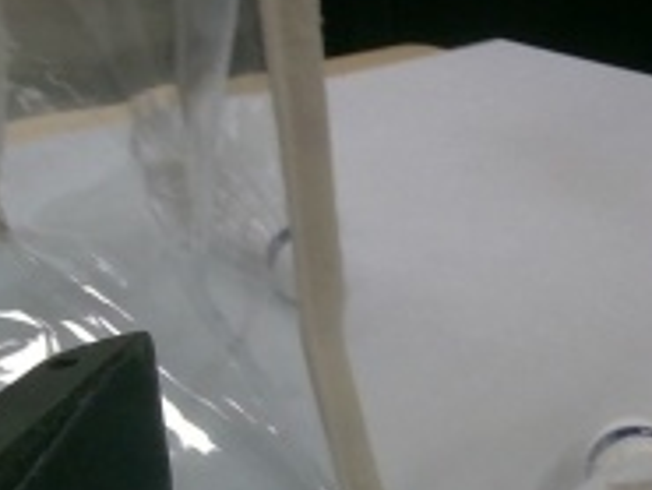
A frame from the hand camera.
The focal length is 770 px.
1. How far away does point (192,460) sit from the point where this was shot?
22 centimetres
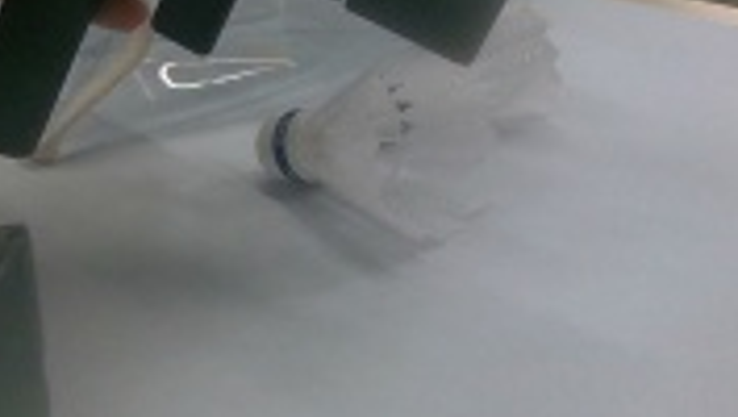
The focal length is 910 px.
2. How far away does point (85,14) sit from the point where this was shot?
24 centimetres
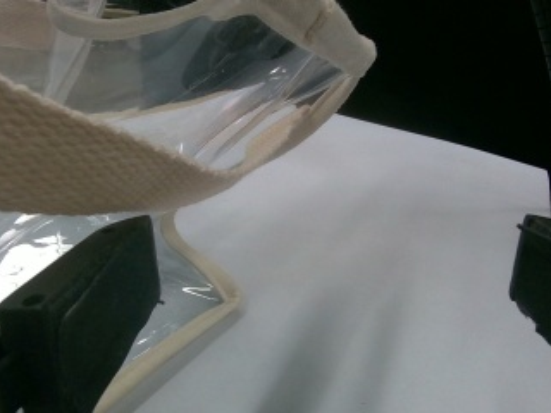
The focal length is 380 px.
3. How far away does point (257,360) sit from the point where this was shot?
18 centimetres
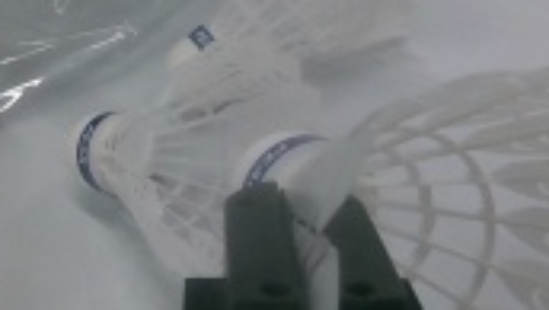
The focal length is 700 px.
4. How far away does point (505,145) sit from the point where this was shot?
16 centimetres
